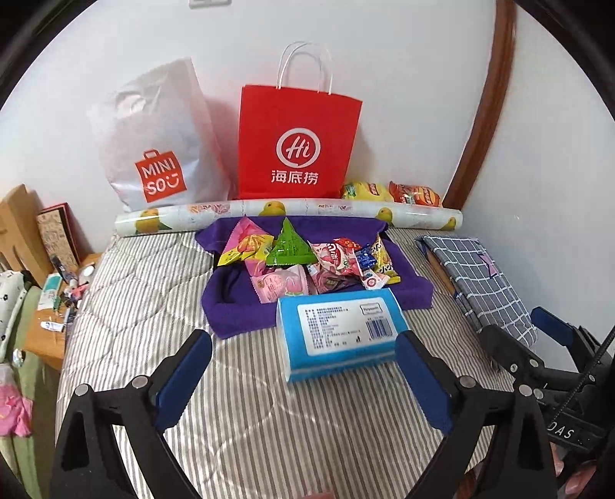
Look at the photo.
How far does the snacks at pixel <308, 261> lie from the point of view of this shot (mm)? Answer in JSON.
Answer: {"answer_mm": 335}
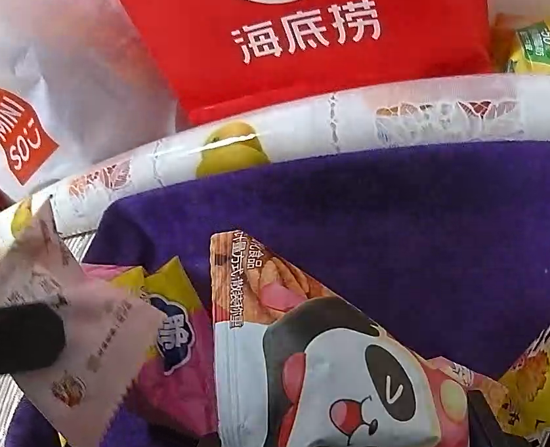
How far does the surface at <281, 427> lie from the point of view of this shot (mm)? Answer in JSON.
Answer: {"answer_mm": 69}
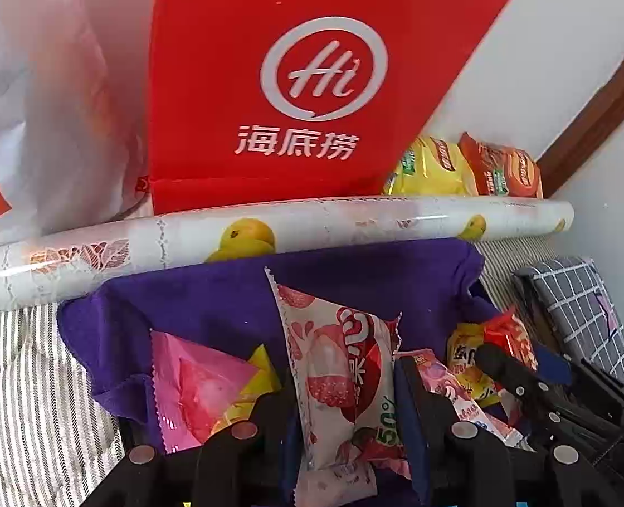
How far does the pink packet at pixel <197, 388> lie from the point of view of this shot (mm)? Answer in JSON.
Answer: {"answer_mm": 163}
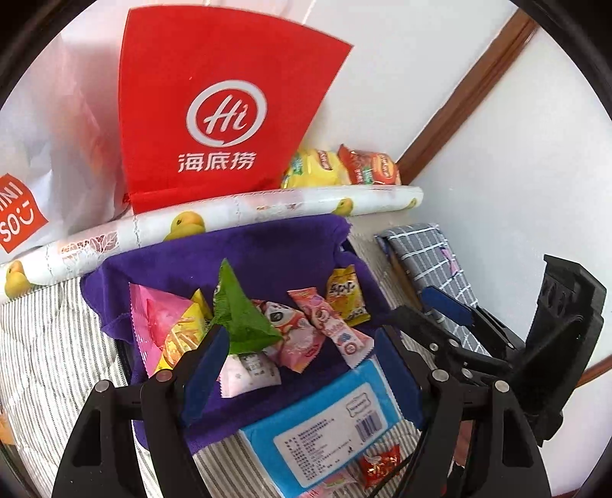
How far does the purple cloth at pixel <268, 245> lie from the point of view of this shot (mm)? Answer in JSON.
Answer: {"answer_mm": 318}
